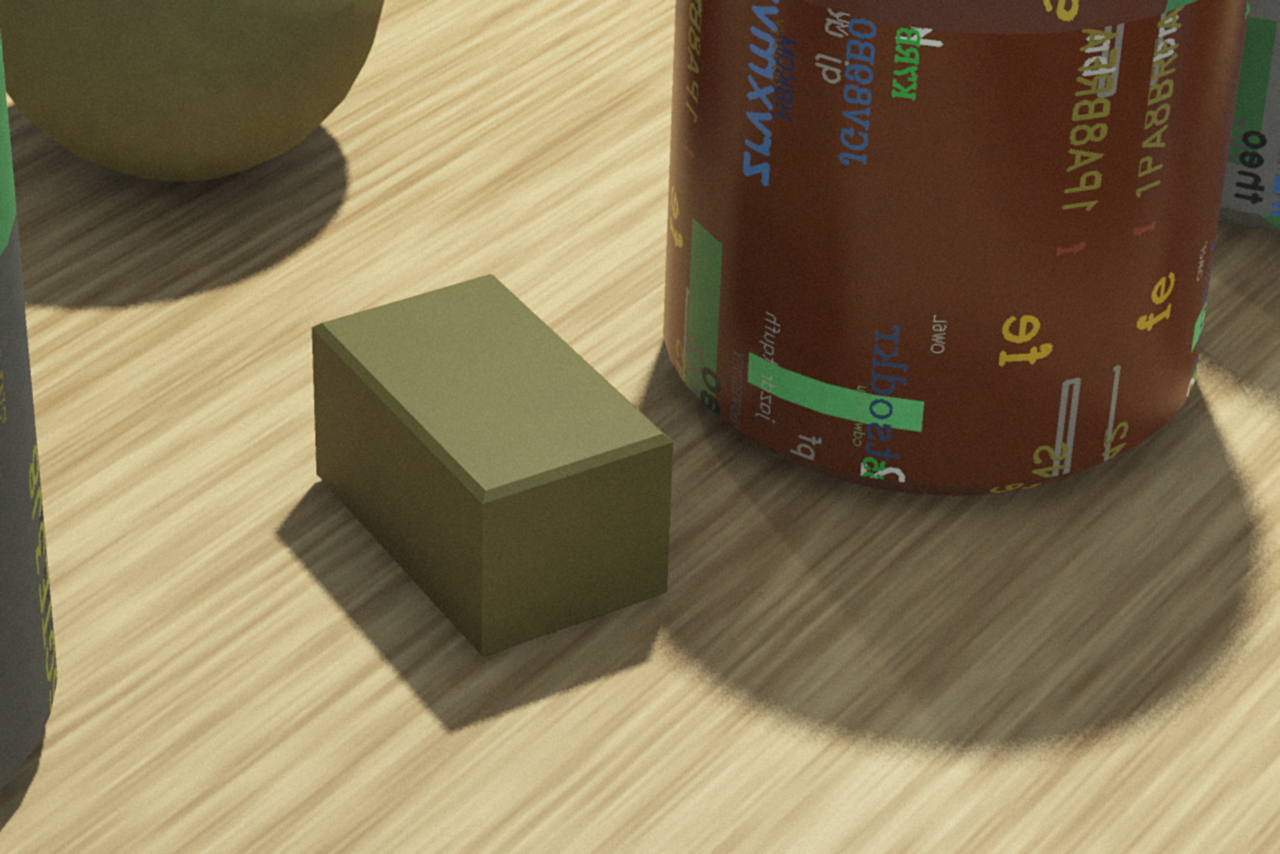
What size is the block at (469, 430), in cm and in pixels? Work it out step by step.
Actual size ~ 5.6 cm
Endpoints: (361, 311), (629, 605)
Size in the image = sqrt((629 - 361)**2 + (605 - 311)**2) = 398 px
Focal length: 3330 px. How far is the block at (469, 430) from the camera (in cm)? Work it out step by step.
Distance = focal length * actual size / size in the image = 3330 * 5.6 / 398 = 46.9 cm
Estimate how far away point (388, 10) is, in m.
0.598
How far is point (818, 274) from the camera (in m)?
0.455
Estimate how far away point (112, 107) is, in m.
0.511
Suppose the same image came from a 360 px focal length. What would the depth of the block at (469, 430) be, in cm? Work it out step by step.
Distance = focal length * actual size / size in the image = 360 * 5.6 / 398 = 5.1 cm
